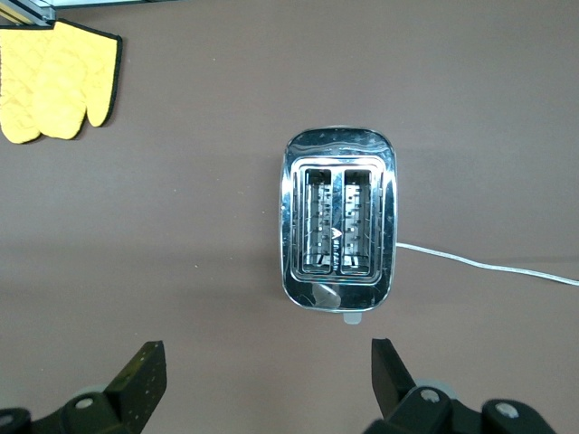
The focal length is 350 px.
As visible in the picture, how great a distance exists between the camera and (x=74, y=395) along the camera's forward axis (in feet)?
2.446

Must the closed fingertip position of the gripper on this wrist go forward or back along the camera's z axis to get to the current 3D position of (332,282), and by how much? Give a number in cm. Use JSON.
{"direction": "forward", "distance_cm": 30.7}

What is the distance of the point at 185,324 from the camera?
2.300 ft

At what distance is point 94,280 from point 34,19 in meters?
0.537

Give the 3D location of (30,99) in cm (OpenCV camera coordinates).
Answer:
(-53.5, -24.5, 71.1)

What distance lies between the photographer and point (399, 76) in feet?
2.034

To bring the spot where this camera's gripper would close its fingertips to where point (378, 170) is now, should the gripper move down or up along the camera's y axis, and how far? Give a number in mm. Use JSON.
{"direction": "up", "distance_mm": 123}

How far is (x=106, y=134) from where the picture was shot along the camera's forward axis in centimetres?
70.7

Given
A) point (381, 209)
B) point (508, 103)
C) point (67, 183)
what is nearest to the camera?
point (381, 209)

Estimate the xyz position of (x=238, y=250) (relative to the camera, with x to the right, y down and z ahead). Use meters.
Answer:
(-0.103, 0.063, 0.678)

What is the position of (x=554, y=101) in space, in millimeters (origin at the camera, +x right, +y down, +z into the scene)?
(443, -197, 585)

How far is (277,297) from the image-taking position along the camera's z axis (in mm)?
671

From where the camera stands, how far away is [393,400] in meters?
0.117

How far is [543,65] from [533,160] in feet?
0.523

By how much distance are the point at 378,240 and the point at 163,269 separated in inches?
17.61

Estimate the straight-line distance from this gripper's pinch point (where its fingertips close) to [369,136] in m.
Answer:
0.355

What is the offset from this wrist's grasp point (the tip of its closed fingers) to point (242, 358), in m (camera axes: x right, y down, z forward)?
(-0.085, 0.216, 0.523)

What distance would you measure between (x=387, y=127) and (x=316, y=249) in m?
0.269

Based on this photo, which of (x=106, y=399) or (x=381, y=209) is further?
(x=381, y=209)

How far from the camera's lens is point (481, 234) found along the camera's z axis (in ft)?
2.005

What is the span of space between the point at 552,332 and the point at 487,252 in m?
0.175

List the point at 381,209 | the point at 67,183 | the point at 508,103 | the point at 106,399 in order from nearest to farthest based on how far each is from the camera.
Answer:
1. the point at 106,399
2. the point at 381,209
3. the point at 508,103
4. the point at 67,183

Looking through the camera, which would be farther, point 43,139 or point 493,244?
point 43,139

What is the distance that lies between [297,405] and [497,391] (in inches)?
14.36

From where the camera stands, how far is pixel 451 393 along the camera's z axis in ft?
2.067

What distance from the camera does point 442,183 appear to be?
617mm

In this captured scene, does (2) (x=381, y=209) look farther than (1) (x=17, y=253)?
No
